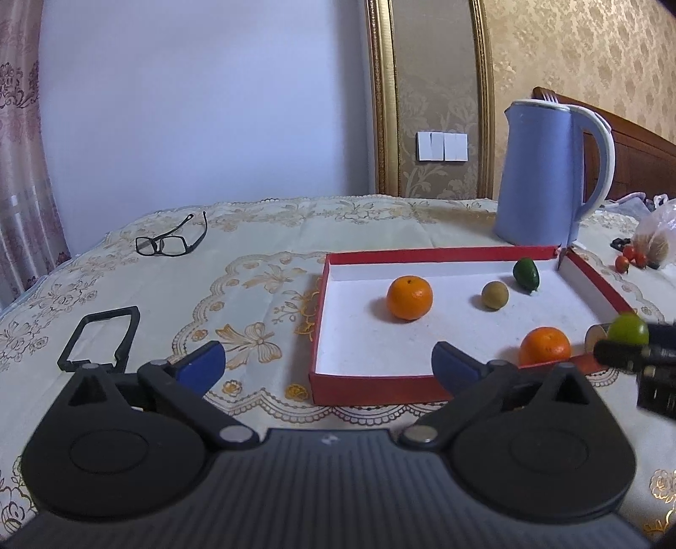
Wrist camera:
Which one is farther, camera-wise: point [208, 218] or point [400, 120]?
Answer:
Point [400, 120], it's more distant.
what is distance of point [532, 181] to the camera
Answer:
The camera is 0.387 m from point [532, 181].
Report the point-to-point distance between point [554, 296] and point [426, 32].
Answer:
Just about 0.871 m.
